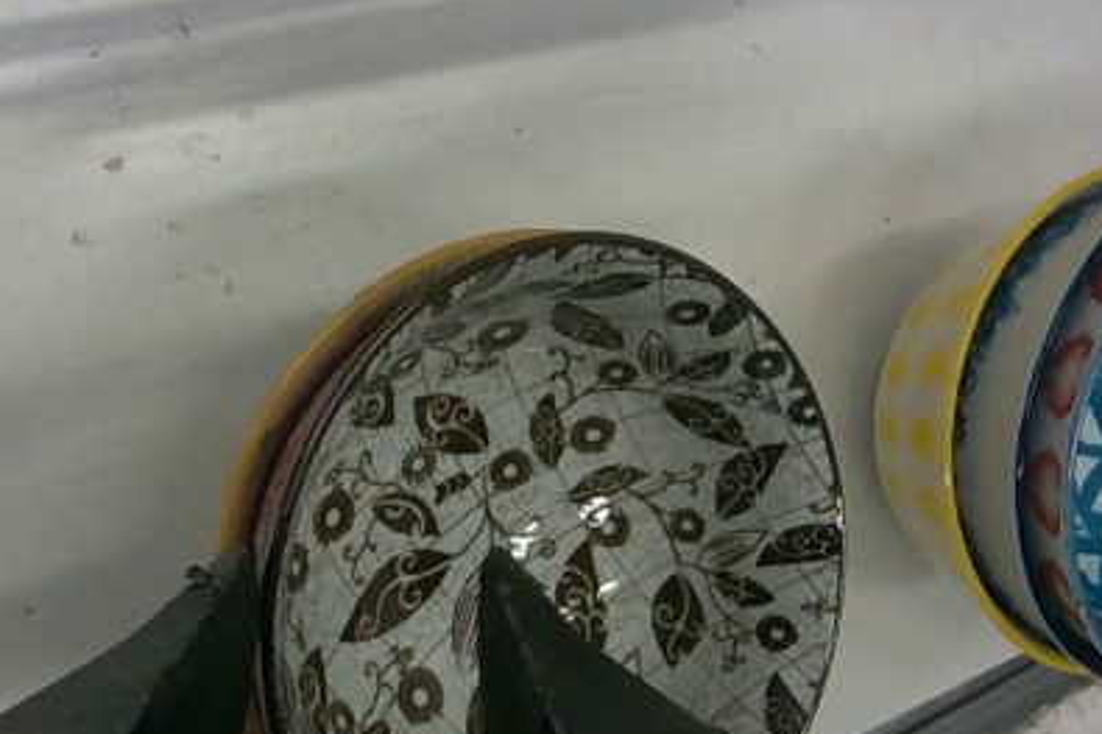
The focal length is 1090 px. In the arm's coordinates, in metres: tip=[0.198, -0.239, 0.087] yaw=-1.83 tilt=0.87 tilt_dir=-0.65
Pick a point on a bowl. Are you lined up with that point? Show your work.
Bowl: at (581, 406)
Where the gripper would land if lowered vertically: (209, 547)
Error right in the image ≈ 0.067 m
Error up in the image ≈ 0.029 m
Image right, in the arm's axes = (cos(yaw), sin(yaw)) = (cos(-1.83), sin(-1.83)) = (-0.256, -0.967)
Image up, in the arm's axes = (-sin(yaw), cos(yaw)) = (0.967, -0.256)
Move = error right × image right + error up × image up = 0.067 × (-0.256, -0.967) + 0.029 × (0.967, -0.256) = (0.011, -0.072) m
Goal = tip + move = (0.198, -0.239) + (0.011, -0.072) = (0.209, -0.311) m
Distance to move = √(0.011² + (-0.072)²) = 0.073 m
Lined up (within 0.02 m)? 0.073 ≥ 0.02, so no
